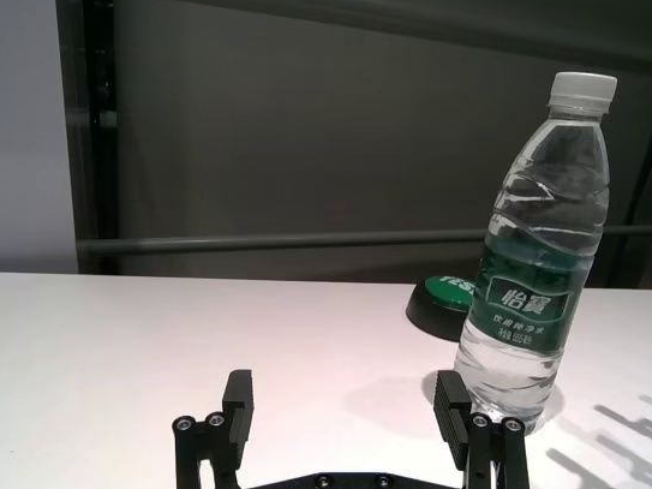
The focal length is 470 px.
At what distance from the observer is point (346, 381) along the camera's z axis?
34.8cm

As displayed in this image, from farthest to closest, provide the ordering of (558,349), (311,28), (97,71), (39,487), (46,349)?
(311,28) > (97,71) > (46,349) > (558,349) > (39,487)

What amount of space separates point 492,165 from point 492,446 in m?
1.05

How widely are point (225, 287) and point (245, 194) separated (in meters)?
0.47

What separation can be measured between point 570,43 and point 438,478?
2.605 feet

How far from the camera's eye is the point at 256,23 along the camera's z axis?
2.691ft

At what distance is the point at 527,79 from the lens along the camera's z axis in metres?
1.05

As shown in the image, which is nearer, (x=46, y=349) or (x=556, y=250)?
(x=556, y=250)

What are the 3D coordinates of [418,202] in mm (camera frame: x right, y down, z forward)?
(207, -94, 1064)

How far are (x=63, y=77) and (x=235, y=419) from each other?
0.43 metres

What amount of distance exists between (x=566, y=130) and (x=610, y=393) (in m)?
0.23

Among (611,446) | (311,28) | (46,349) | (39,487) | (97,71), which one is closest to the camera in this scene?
(39,487)

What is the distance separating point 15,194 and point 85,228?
136 mm

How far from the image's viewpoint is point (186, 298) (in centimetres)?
44.4

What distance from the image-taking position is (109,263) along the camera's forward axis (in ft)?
2.93

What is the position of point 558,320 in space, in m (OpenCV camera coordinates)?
(0.133, 0.043, 0.267)

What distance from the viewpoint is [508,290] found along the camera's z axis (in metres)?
0.28

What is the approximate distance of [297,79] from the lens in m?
0.88

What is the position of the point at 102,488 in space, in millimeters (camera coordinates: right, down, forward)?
(-115, 126, 236)

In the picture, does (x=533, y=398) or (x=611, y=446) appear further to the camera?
(x=611, y=446)

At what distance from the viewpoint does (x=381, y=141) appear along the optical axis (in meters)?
0.98

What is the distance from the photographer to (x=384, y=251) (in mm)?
1084

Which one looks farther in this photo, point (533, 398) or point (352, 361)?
point (352, 361)
